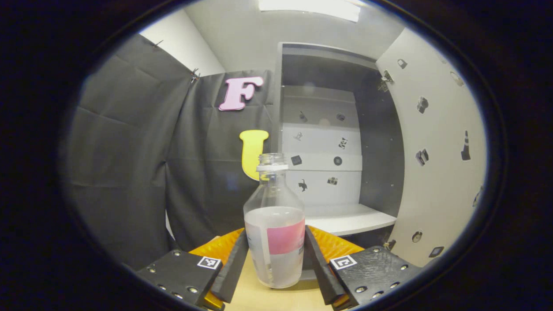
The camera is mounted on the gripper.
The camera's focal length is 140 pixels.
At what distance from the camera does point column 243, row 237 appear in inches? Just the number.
4.4
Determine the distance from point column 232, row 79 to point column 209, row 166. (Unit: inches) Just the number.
31.0
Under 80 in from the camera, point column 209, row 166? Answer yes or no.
Yes.
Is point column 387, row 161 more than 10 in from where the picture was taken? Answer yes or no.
Yes.
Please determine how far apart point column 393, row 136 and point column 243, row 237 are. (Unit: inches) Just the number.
20.2
